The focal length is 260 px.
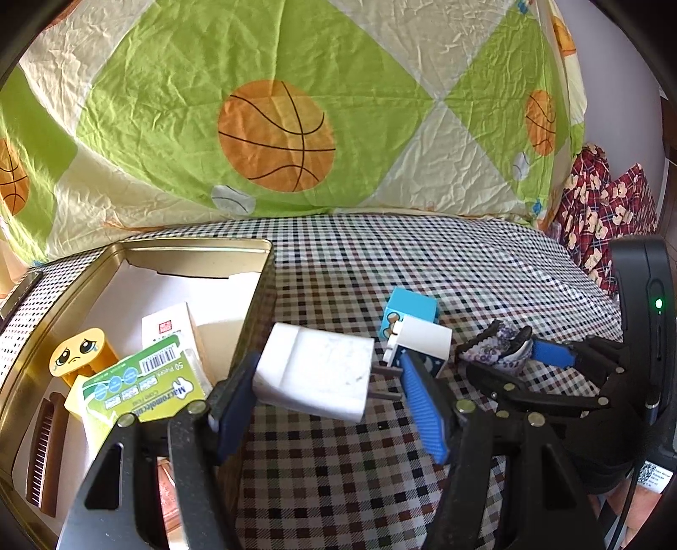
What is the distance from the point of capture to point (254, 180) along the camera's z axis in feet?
1.035

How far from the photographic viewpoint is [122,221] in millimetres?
298

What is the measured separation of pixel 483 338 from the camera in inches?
6.79

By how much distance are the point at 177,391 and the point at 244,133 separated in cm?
30.0

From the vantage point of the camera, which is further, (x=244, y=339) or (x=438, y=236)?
(x=438, y=236)

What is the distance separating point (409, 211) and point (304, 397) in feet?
1.298

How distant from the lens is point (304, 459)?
4.88 inches

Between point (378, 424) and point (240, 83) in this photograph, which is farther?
point (240, 83)

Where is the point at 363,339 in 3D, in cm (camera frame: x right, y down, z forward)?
(1.5, 2.2, 11.3)

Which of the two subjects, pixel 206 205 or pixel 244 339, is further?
pixel 206 205

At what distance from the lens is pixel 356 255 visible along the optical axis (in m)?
0.307

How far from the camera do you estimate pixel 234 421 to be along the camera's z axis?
0.247ft

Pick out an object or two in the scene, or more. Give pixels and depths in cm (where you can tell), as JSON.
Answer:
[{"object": "brown comb", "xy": [42, 449]}, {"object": "gold tin", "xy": [254, 313], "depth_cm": 15.4}, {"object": "green-labelled packet", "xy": [144, 385], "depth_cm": 9.3}, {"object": "basketball-print sheet", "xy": [275, 136], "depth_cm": 28.3}, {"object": "white box", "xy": [169, 326], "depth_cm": 15.6}, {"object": "white plug adapter", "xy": [315, 372], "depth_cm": 10.1}]

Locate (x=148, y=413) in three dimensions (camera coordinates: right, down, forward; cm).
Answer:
(-8.1, 5.6, 8.4)

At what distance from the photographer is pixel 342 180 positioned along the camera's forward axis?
346 millimetres

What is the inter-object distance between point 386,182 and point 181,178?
0.987 feet

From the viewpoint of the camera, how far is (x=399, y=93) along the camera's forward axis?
0.278 m

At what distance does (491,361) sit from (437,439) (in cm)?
11.7
